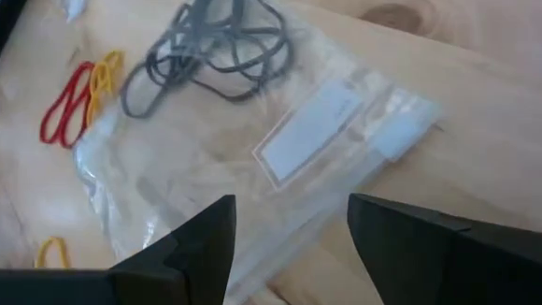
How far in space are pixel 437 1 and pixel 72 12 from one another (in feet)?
1.061

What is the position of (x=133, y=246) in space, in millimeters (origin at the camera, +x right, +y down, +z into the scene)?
(-80, 54, 173)

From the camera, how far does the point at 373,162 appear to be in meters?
0.118

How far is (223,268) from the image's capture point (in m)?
0.088

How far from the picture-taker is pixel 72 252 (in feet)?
0.663

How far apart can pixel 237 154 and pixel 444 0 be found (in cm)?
10.8

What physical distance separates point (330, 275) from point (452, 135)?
68mm

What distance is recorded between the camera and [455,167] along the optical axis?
10.4 cm

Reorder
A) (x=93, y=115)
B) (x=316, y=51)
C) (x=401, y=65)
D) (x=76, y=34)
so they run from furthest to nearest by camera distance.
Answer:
1. (x=76, y=34)
2. (x=93, y=115)
3. (x=316, y=51)
4. (x=401, y=65)

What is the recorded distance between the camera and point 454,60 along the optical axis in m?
0.112

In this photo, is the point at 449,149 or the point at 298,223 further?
the point at 298,223

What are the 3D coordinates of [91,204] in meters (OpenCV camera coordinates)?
(-0.123, 0.036, 0.203)

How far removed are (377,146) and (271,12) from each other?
9.4cm

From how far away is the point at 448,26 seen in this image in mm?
116

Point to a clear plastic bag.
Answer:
(319, 132)

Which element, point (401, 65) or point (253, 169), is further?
point (253, 169)

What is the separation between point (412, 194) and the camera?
0.109 metres

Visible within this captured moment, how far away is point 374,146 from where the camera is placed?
119mm

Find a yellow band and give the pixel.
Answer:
[104, 77]
